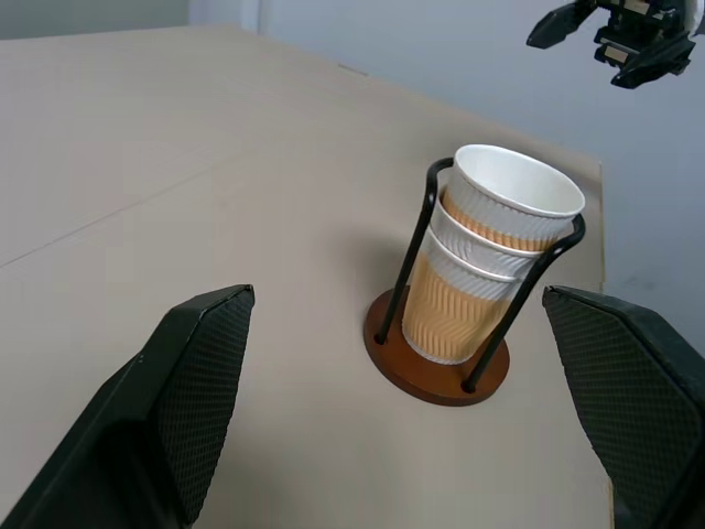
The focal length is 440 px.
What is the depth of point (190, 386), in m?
0.068
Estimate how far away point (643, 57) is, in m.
0.357
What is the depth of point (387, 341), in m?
0.295
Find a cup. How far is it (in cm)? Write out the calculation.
Position in the image: (456, 302)
Opposite edges: (410, 283), (492, 330)
Size in pixels = sqrt((492 - 410)**2 + (330 - 283)**2) = 95 px
Actual size ~ 5.7 cm
Depth = focal length * actual size / size in pixels = 440 * 5.7 / 95 = 26.4 cm
